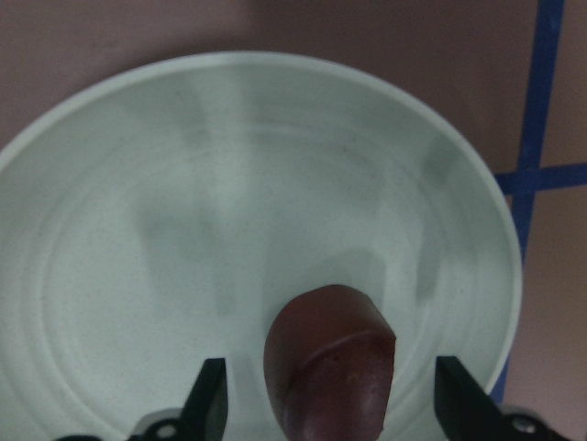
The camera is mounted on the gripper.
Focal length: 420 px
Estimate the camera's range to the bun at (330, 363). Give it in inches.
About 5.4in.

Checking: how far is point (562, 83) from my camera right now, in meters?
About 0.156m.

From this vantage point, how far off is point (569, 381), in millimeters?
About 219mm.

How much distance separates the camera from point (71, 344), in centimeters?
About 15.9cm.

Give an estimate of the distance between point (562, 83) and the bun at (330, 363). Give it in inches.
About 5.2in.

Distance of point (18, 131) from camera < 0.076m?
Nope.

